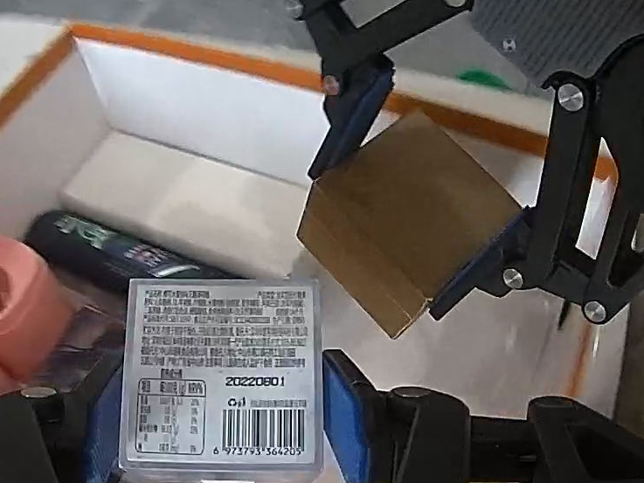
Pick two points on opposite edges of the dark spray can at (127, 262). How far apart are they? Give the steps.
True size ≈ 3.5 cm
Endpoints: (116, 294), (137, 237)
Size in the image = √((137 - 116)² + (294 - 237)²) = 61 px
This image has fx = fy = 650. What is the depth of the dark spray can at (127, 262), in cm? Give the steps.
Distance from the camera = focal length · true size / size in the image = 650 · 3.5 / 61 = 37.3 cm
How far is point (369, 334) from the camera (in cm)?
33.5
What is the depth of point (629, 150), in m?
0.131
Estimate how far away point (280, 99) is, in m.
0.325
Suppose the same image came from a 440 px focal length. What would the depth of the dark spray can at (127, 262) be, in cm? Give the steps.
Distance from the camera = focal length · true size / size in the image = 440 · 3.5 / 61 = 25.2 cm
